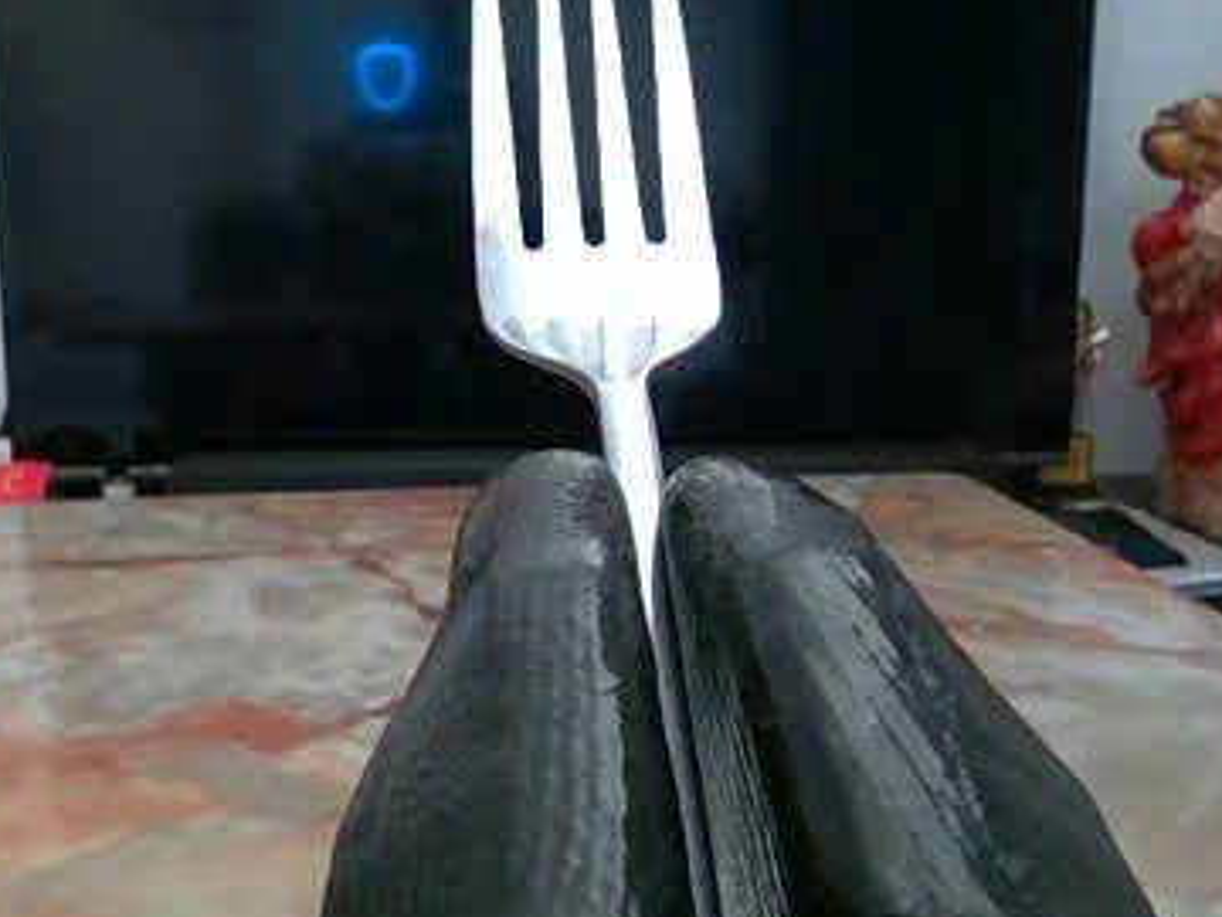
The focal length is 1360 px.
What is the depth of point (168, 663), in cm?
55.9
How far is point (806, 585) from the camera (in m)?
0.075
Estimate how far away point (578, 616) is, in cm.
7.4
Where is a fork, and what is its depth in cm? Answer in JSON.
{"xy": [602, 314], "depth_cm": 12.8}
